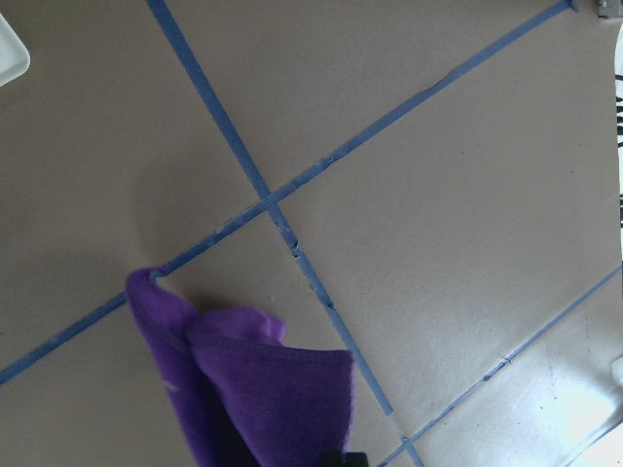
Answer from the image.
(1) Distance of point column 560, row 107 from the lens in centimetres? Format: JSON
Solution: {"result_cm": 47.4}
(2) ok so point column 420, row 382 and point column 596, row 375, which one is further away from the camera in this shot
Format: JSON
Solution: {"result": "point column 596, row 375"}
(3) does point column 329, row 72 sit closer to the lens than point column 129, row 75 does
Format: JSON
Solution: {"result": false}
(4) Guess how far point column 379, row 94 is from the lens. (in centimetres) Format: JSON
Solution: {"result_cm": 37.2}
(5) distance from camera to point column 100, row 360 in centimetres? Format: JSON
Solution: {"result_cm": 34.7}
